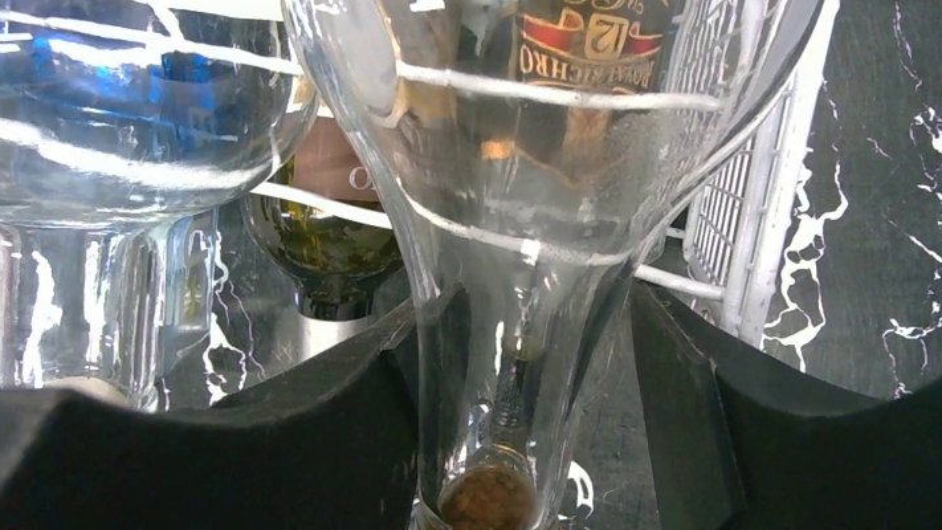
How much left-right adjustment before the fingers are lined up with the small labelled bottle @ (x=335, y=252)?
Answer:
7.7 cm left.
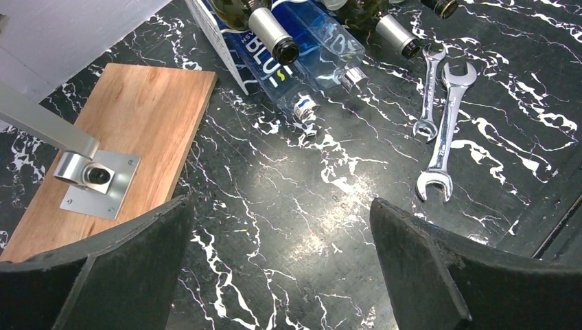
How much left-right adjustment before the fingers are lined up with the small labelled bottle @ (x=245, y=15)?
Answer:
4.5 cm left.
